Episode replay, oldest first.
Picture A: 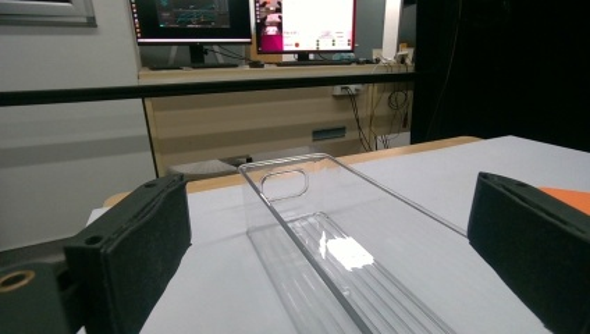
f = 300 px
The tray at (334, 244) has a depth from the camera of 11.6 in.
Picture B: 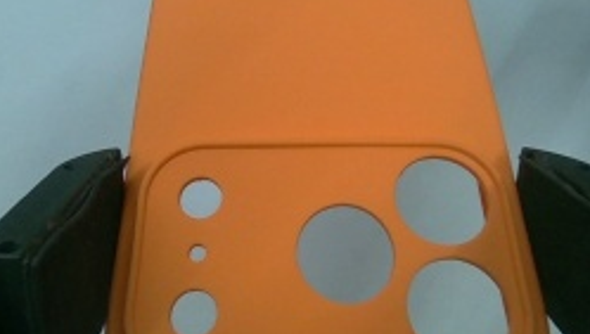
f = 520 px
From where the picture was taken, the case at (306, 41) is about 4.0 in away.
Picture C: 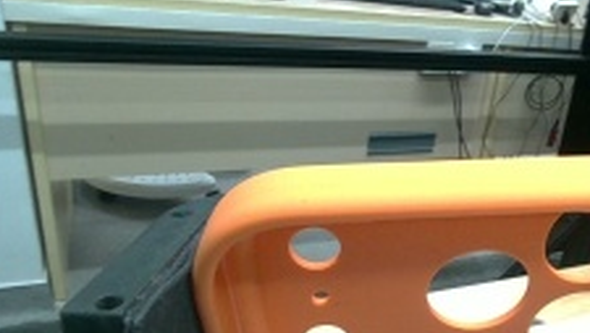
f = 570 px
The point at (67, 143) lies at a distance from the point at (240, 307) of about 55.7 in.
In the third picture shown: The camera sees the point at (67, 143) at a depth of 55.2 in.
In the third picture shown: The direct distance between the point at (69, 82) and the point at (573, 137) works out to 48.4 in.
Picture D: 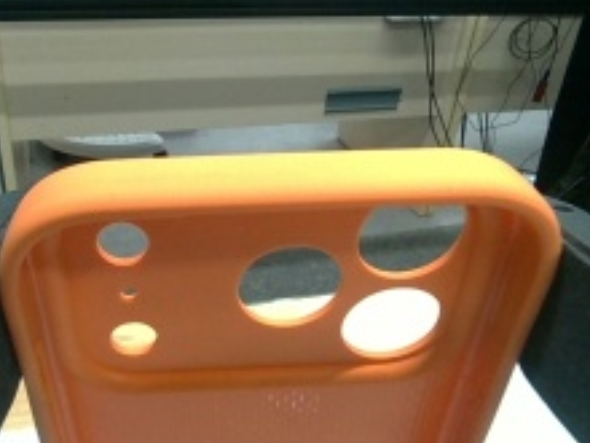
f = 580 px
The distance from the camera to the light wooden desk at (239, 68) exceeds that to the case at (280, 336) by 51.4 in.
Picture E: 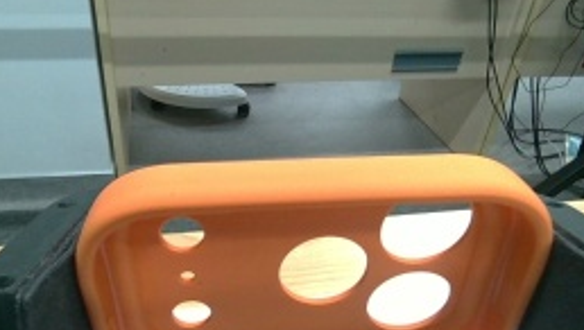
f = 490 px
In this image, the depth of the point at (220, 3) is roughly 49.6 in.
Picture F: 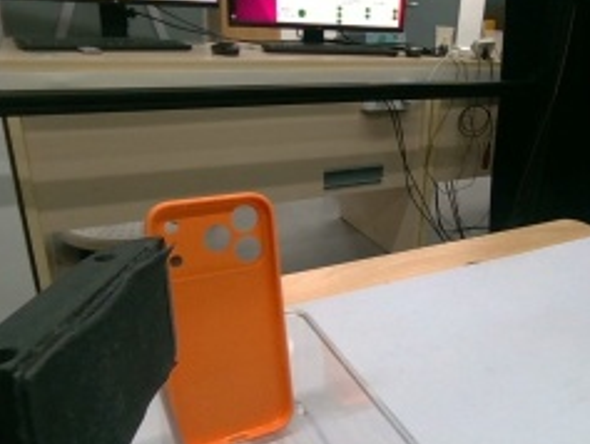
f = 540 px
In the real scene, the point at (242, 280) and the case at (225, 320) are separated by 1.0 in, point to point.
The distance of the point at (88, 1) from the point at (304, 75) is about 27.4 in.
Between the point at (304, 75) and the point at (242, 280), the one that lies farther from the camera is the point at (304, 75).
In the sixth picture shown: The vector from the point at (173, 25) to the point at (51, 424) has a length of 87.7 in.
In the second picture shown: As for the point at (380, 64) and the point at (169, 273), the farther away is the point at (380, 64).
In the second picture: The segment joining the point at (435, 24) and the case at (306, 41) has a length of 1.0 in.
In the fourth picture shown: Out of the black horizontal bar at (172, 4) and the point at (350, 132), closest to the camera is the black horizontal bar at (172, 4).
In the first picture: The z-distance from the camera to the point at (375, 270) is 10.2 in.
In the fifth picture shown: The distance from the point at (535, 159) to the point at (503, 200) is 74.5 in.
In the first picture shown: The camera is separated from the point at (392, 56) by 80.7 in.
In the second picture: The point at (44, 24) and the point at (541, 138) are 11.5 in apart.
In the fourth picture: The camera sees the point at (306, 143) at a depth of 87.1 in.
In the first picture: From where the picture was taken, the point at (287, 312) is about 8.6 in away.
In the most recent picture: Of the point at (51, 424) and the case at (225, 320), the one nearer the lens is the point at (51, 424).
